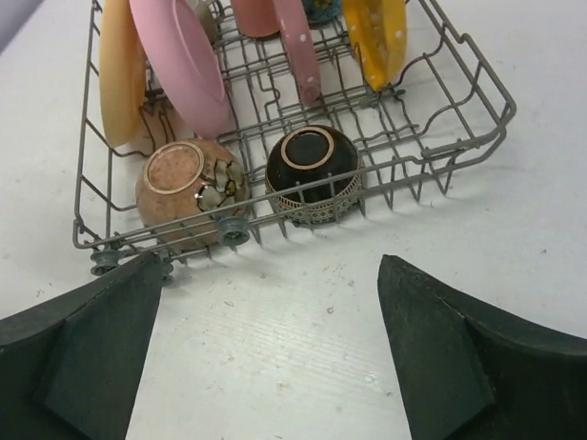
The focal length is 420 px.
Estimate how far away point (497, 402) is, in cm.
7.0
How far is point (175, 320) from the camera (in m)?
0.43
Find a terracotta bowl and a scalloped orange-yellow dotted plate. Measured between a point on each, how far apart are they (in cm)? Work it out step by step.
Terracotta bowl: pixel (192, 182), depth ≈ 41.4 cm
Scalloped orange-yellow dotted plate: pixel (382, 4), depth ≈ 37.9 cm
Gap across the image ≈ 24.4 cm
Depth gap = 41.4 - 37.9 = 3.5 cm
Distance = √(gap across the image² + depth gap²) = √(24.4² + 3.5²) = 24.6 cm
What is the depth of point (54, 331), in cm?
7.8
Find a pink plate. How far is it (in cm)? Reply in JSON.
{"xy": [172, 35], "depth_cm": 40.0}
